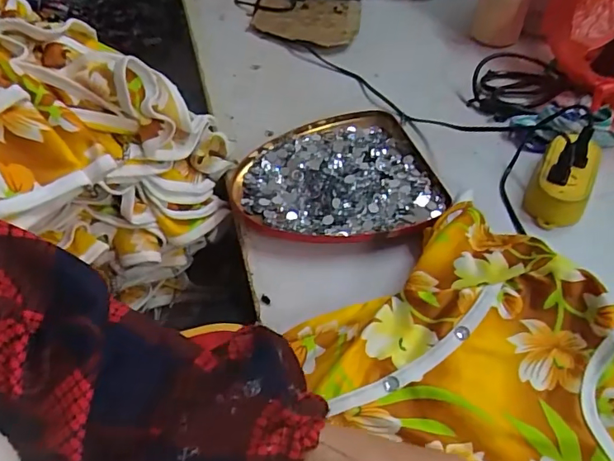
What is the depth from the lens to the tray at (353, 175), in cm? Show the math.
Edges: (231, 206), (434, 172)
Actual span across the view ≈ 22.5 cm
Span in the image = √((434 − 231)² + (206 − 172)²) = 206 px
Focal length ≈ 490 px
Depth = focal length × actual span ÷ span in the image = 490 × 22.5 ÷ 206 = 53.5 cm
